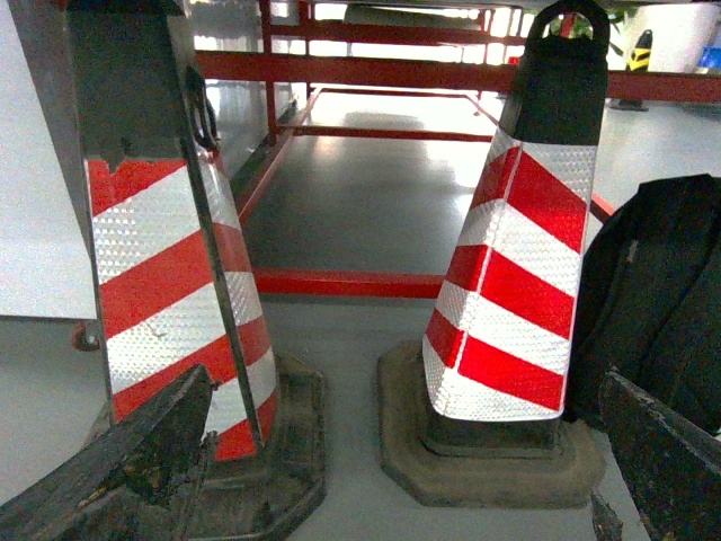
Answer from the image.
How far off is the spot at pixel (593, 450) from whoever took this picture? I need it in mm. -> 736 mm
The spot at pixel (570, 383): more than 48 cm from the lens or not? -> yes
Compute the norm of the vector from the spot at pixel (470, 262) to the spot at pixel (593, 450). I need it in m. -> 0.395 m
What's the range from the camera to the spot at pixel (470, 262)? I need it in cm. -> 62.4 cm
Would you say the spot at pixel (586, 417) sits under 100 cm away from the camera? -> yes
